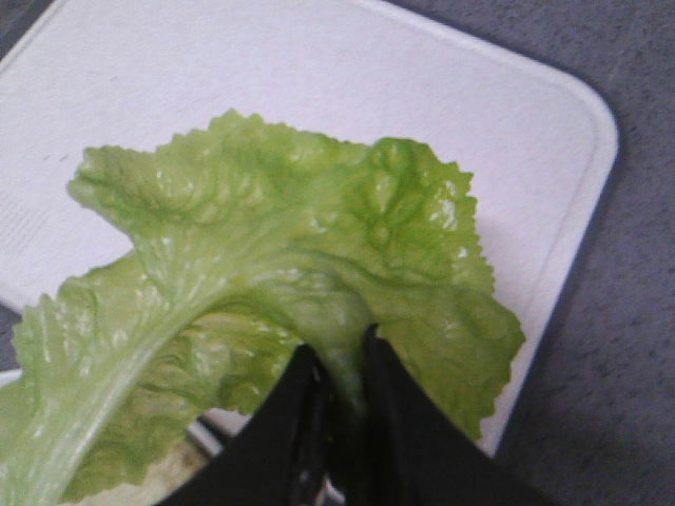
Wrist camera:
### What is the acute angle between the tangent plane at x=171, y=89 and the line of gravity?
89°

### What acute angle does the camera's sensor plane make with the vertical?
72°

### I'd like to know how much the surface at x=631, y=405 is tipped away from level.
0°

